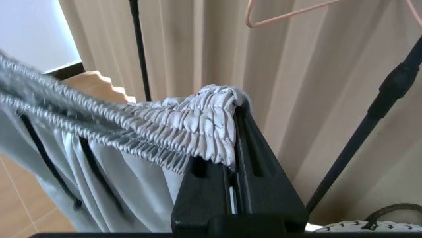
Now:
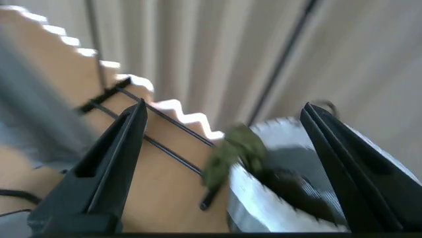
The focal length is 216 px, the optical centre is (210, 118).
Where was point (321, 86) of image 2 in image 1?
[394, 171]
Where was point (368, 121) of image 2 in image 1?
out of view
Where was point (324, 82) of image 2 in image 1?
[398, 167]
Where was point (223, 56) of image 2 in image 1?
[269, 126]
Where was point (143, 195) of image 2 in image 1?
out of view
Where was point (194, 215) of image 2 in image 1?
out of view
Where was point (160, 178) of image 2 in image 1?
out of view
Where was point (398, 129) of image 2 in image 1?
out of view
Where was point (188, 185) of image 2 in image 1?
out of view
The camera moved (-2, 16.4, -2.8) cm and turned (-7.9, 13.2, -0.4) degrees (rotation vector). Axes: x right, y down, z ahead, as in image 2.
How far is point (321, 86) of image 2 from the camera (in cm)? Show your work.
In image 1: (394, 171)
Lens distortion: small
With the camera's turn undone = (394, 171) rotated by (7.9, -13.2, 0.4) degrees = (318, 136)
Shift in y = 136 - 86 = 50 px
Pixels from centre = 136 - 118 = 18 px
Depth = (focal length × move down - pixels from centre × move ahead) / shift = (216 × 16.4 - 18 × (-2.8)) / 50 = (3542.4 - (-50.4)) / 50 = 3592.8 / 50 = 71.9 cm
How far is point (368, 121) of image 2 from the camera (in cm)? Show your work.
In image 1: out of view, so can't triangulate
Depth ≈ 71.5 cm
